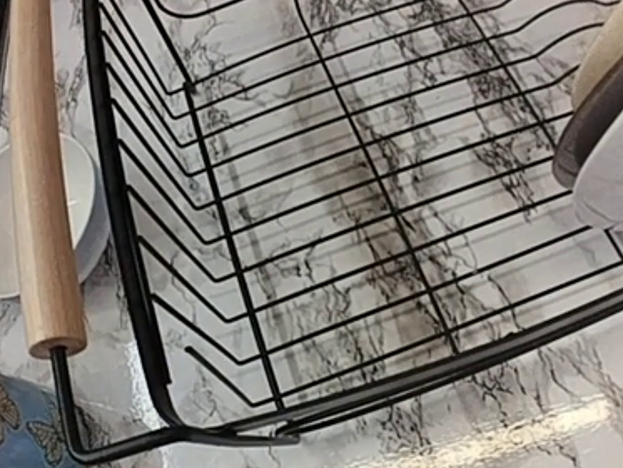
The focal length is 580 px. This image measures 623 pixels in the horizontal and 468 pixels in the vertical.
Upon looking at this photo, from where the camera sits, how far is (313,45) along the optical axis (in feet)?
1.429

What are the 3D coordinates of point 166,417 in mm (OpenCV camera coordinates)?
(-45, 57, 170)

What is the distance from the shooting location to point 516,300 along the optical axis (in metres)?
0.328

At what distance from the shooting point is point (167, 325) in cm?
35.7

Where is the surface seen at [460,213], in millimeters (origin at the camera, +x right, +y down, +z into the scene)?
(94, -14, 357)

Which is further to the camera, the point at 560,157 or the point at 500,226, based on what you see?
the point at 500,226

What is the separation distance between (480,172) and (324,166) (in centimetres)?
10.4

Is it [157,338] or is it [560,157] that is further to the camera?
[560,157]

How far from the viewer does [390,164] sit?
1.243 feet

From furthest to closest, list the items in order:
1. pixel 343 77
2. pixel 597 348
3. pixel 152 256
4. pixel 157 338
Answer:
pixel 343 77
pixel 152 256
pixel 597 348
pixel 157 338

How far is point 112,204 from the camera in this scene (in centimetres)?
21.4

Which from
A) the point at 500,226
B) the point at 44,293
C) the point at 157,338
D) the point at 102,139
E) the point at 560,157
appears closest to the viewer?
the point at 44,293

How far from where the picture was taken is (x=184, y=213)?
1.276 feet

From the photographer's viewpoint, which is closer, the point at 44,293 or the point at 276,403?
the point at 44,293

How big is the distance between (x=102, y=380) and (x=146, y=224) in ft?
0.367

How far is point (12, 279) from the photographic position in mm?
346

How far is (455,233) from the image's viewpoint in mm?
348

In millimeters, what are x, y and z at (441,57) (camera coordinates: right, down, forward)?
(98, -132, 412)

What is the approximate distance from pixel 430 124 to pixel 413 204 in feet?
0.208

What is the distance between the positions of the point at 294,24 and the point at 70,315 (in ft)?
1.182

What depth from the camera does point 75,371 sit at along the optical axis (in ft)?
1.157

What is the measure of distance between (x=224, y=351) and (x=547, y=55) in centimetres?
31.5

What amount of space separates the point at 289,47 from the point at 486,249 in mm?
221
